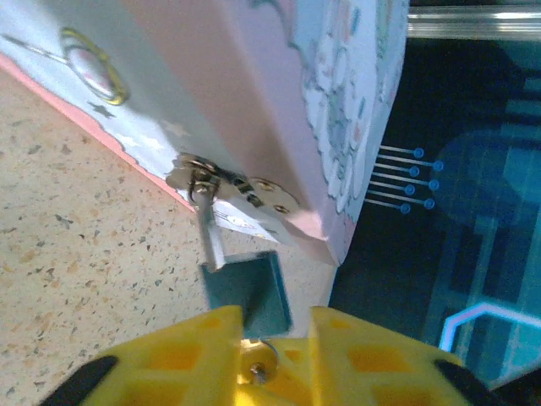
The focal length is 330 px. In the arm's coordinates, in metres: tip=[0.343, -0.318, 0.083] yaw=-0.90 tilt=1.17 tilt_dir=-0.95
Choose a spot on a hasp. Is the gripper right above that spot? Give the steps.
Hasp: at (207, 181)
Spot straight below the gripper: (263, 319)
Offset right in the picture ~ 0.008 m (as if seen from straight overhead; perspective puts the point's pixel left of the landing spot)
Offset up in the picture ~ 0.036 m
Picture right, in the arm's axes = (cos(yaw), sin(yaw)) = (cos(-0.90), sin(-0.90)) = (0.622, -0.783)
Picture up, in the arm's axes = (-sin(yaw), cos(yaw)) = (0.783, 0.622)
Move = offset right * picture right + offset up * picture up = 0.008 * (0.622, -0.783) + 0.036 * (0.783, 0.622) = (0.033, 0.016) m
Target = tip + move = (0.343, -0.318) + (0.033, 0.016) = (0.376, -0.302) m
Length of the move = sqrt(0.033**2 + 0.016**2) = 0.037 m
Lined up (within 0.02 m)? 0.037 >= 0.02, so no
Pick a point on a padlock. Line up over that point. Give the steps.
Padlock: at (251, 292)
Spot straight below the gripper: (263, 319)
Offset right in the picture ~ 0.002 m
Offset up in the picture ~ 0.006 m
Picture right, in the arm's axes = (cos(yaw), sin(yaw)) = (cos(-0.90), sin(-0.90)) = (0.622, -0.783)
Picture up, in the arm's axes = (-sin(yaw), cos(yaw)) = (0.783, 0.622)
Move = offset right * picture right + offset up * picture up = 0.002 * (0.622, -0.783) + 0.006 * (0.783, 0.622) = (0.006, 0.002) m
Target = tip + move = (0.343, -0.318) + (0.006, 0.002) = (0.349, -0.316) m
Length of the move = sqrt(0.006**2 + 0.002**2) = 0.006 m
Lined up already (within 0.02 m)? 0.006 < 0.02, so yes
